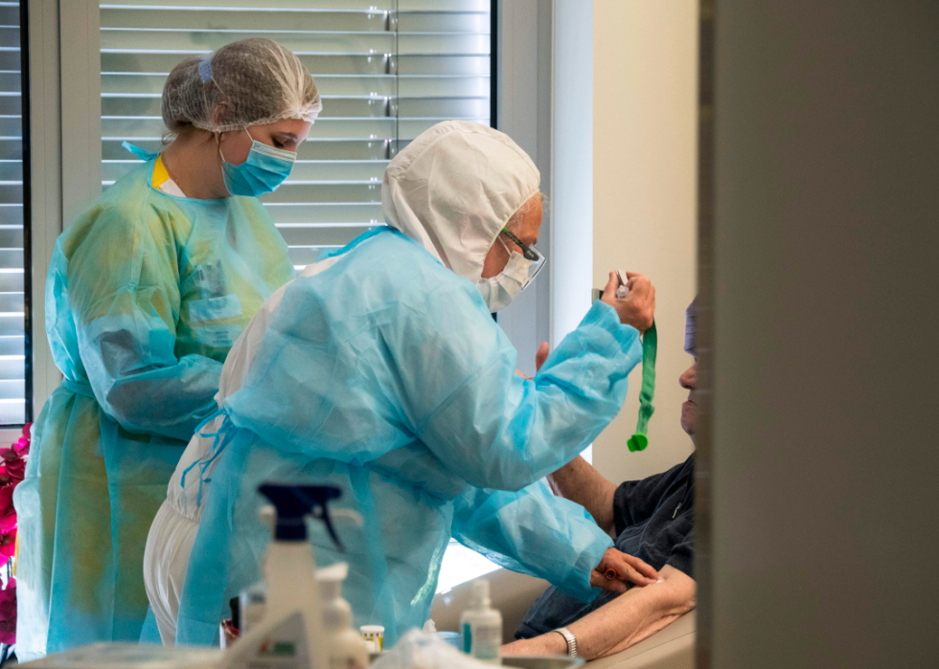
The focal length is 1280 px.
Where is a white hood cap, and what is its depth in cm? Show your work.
Position in the image: (458, 191)
Opposite edges: (404, 234), (515, 144)
Size in the image = sqrt((515 - 404)**2 + (234 - 144)**2) = 143 px
Actual size ~ 19.9 cm
Distance = focal length * actual size / size in the image = 1280 * 19.9 / 143 = 178.1 cm
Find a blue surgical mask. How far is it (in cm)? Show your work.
Position in the image: (258, 169)
Opposite edges: (225, 180), (296, 157)
Size in the image = sqrt((296 - 225)**2 + (180 - 157)**2) = 75 px
Actual size ~ 12.9 cm
Distance = focal length * actual size / size in the image = 1280 * 12.9 / 75 = 220.2 cm
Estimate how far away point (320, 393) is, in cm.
159.4
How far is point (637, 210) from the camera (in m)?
2.544
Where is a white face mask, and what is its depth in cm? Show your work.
Position in the image: (505, 281)
Opposite edges: (488, 306), (524, 256)
Size in the image = sqrt((524 - 488)**2 + (306 - 256)**2) = 62 px
Actual size ~ 9.1 cm
Distance = focal length * actual size / size in the image = 1280 * 9.1 / 62 = 187.9 cm
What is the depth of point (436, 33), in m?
2.875
